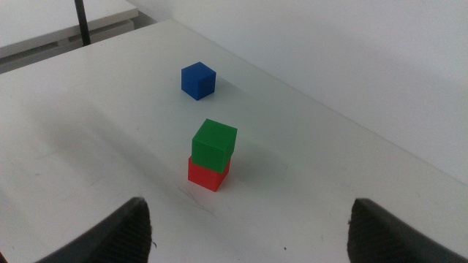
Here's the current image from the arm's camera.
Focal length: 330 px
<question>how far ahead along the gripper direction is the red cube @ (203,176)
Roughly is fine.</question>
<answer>35 cm</answer>
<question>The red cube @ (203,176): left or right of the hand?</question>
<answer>left</answer>
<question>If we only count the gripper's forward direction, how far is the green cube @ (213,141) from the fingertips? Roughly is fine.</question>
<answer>33 cm</answer>
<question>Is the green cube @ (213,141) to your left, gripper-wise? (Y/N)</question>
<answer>Y</answer>
